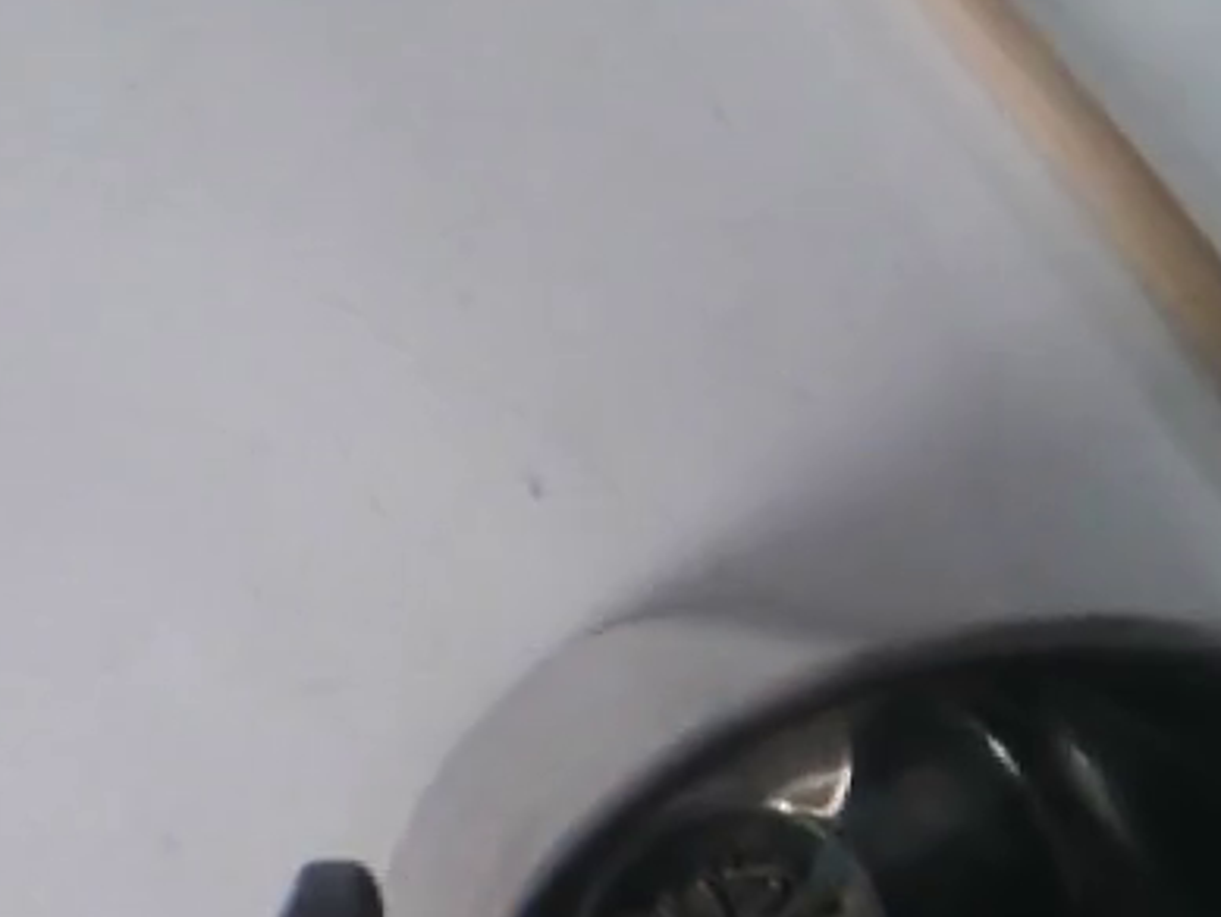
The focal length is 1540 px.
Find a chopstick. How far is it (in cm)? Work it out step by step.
Location: (1156, 259)
Endpoints: (1120, 258), (1185, 209)
Size in pixels = sqrt((1185 - 1120)^2 + (258 - 209)^2) = 81 px
Physical size: about 1.0 cm
Distance from the camera = focal length * physical size / size in pixels = 1540 * 1.0 / 81 = 19.0 cm
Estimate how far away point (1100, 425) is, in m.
0.178
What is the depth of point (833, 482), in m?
0.173
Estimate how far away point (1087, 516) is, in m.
0.177
